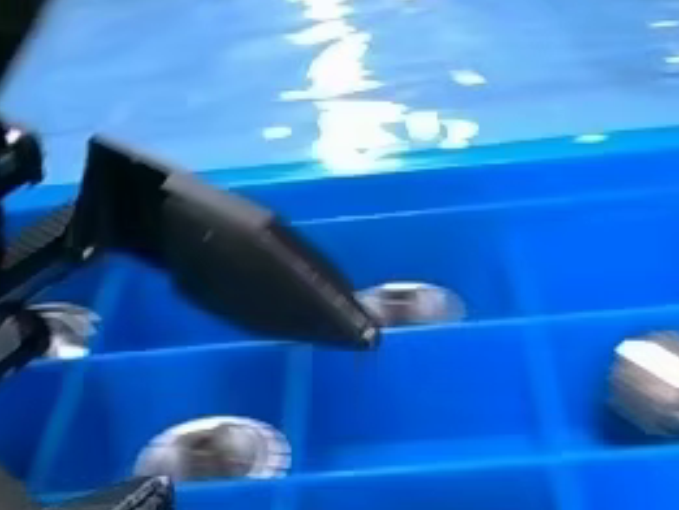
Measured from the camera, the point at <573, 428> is 23.3 centimetres away.
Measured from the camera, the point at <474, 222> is 27.8 centimetres away.
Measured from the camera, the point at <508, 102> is 46.5 centimetres away.
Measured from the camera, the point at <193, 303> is 20.7 centimetres away.
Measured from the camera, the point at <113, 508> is 8.6 centimetres away.
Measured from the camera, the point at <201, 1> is 65.8 centimetres away.
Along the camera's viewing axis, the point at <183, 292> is 20.7 centimetres out.
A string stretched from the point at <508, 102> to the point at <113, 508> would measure 40.0 centimetres.
